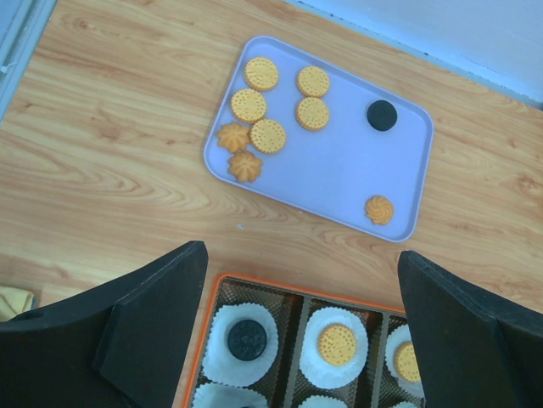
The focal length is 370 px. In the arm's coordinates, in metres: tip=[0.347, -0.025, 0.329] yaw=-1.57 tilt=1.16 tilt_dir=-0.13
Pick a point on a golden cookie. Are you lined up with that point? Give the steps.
Golden cookie: pixel (247, 99)
Going straight down, the gripper lands at: (227, 287)
Error right in the image ≈ 0.006 m
Error up in the image ≈ 0.243 m
Image right, in the arm's axes = (cos(yaw), sin(yaw)) = (cos(-1.57), sin(-1.57)) = (0.001, -1.000)
Image up, in the arm's axes = (-sin(yaw), cos(yaw)) = (1.000, 0.001)
Move = error right × image right + error up × image up = 0.006 × (0.001, -1.000) + 0.243 × (1.000, 0.001) = (0.243, -0.006) m
Goal = tip + move = (0.347, -0.025) + (0.243, -0.006) = (0.590, -0.031) m
Distance to move = √(0.243² + (-0.006)²) = 0.243 m
Lined up (within 0.02 m)? 0.243 ≥ 0.02, so no
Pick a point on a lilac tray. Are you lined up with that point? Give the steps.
Lilac tray: pixel (344, 163)
Going straight down, the gripper lands at: (227, 287)
Error right in the image ≈ 0.150 m
Error up in the image ≈ 0.178 m
Image right, in the arm's axes = (cos(yaw), sin(yaw)) = (cos(-1.57), sin(-1.57)) = (0.001, -1.000)
Image up, in the arm's axes = (-sin(yaw), cos(yaw)) = (1.000, 0.001)
Move = error right × image right + error up × image up = 0.150 × (0.001, -1.000) + 0.178 × (1.000, 0.001) = (0.178, -0.150) m
Goal = tip + move = (0.347, -0.025) + (0.178, -0.150) = (0.525, -0.175) m
Distance to move = √(0.178² + (-0.150)²) = 0.233 m
Lined up (within 0.02 m)? 0.233 ≥ 0.02, so no
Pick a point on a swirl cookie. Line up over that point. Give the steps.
Swirl cookie: pixel (379, 207)
Going straight down, the gripper lands at: (227, 287)
Error right in the image ≈ 0.200 m
Error up in the image ≈ 0.117 m
Image right, in the arm's axes = (cos(yaw), sin(yaw)) = (cos(-1.57), sin(-1.57)) = (0.001, -1.000)
Image up, in the arm's axes = (-sin(yaw), cos(yaw)) = (1.000, 0.001)
Move = error right × image right + error up × image up = 0.200 × (0.001, -1.000) + 0.117 × (1.000, 0.001) = (0.117, -0.200) m
Goal = tip + move = (0.347, -0.025) + (0.117, -0.200) = (0.464, -0.225) m
Distance to move = √(0.117² + (-0.200)²) = 0.232 m
Lined up to begin with (within 0.02 m)? 0.232 ≥ 0.02, so no
